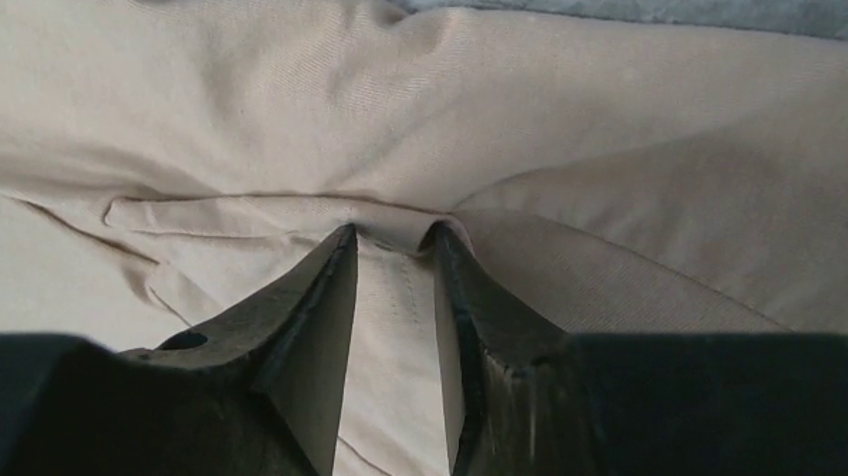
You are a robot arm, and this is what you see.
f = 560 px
Operator check: the tan cloth located at <644, 176> left or right of TCP?
Answer: right
Where along the depth axis is the tan cloth located at <644, 176>, counting from the camera, in cm?
Answer: 13.0 cm
